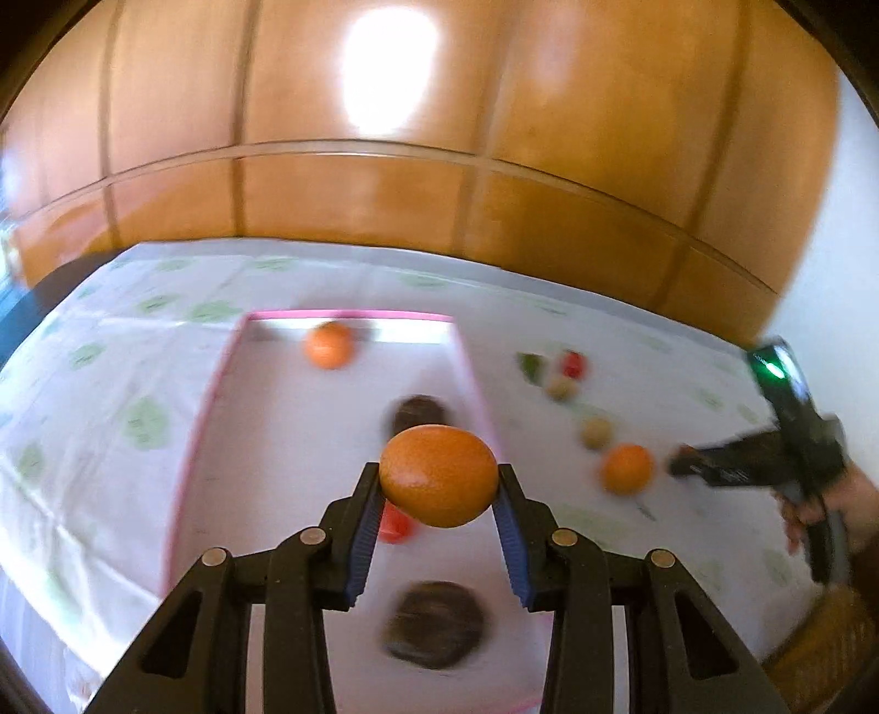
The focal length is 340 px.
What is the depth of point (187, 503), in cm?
14.5
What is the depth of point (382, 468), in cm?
10.8
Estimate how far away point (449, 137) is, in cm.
38.2
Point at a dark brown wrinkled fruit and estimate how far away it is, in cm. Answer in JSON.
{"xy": [438, 623], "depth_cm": 12.6}
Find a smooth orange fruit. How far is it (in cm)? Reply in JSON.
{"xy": [438, 472], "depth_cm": 9.9}
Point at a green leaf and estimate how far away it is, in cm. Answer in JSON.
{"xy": [151, 420], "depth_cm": 20.2}
